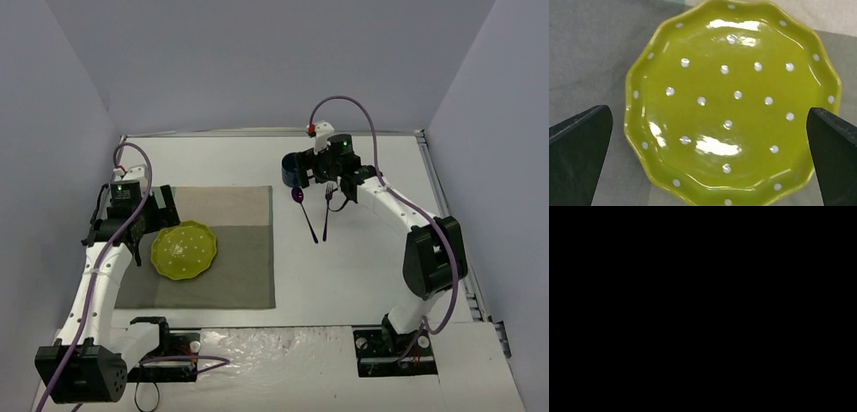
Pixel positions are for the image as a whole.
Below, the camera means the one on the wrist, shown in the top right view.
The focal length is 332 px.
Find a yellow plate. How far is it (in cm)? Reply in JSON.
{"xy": [733, 138], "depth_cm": 30.7}
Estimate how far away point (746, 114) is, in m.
0.307
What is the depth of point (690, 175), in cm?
30.4
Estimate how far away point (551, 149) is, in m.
0.097
